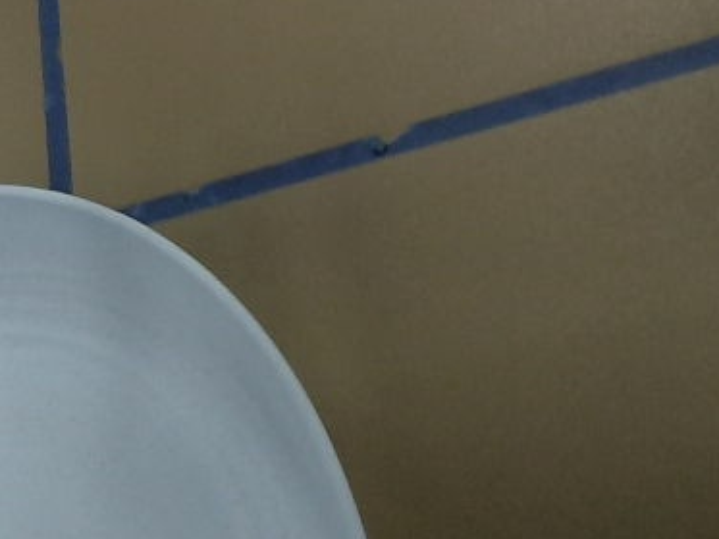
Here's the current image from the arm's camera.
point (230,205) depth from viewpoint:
32.5 cm
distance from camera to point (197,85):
34.6 cm
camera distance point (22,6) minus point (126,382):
15.6 cm
